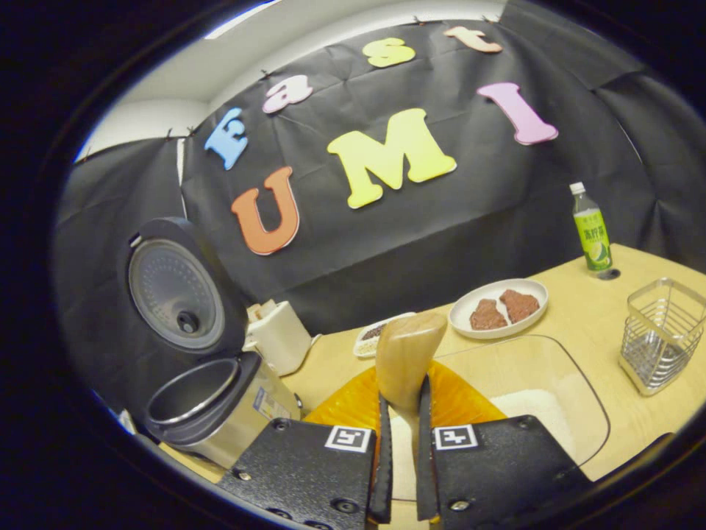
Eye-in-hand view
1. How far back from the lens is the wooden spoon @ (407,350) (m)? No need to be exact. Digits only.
0.09
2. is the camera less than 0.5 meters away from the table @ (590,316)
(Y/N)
Y.
